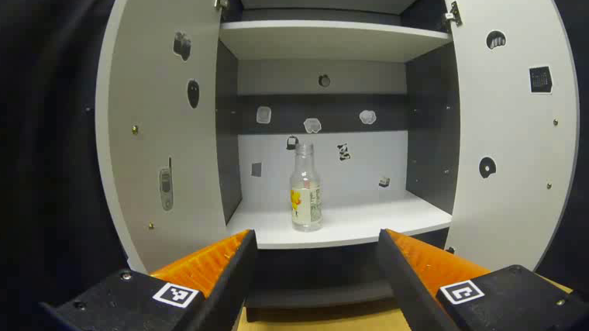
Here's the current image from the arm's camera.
which farther the spot at (183,284) or the cabinet at (332,40): the cabinet at (332,40)
extra depth of the spot at (476,221) over the spot at (480,52): 6.7 centimetres
the spot at (386,220) camera depth: 50.3 centimetres
line length the spot at (208,146) to the cabinet at (332,40): 35.7 centimetres
distance from camera to the spot at (208,146): 36.1 centimetres
the spot at (145,63) to the spot at (183,284) dist: 19.3 centimetres
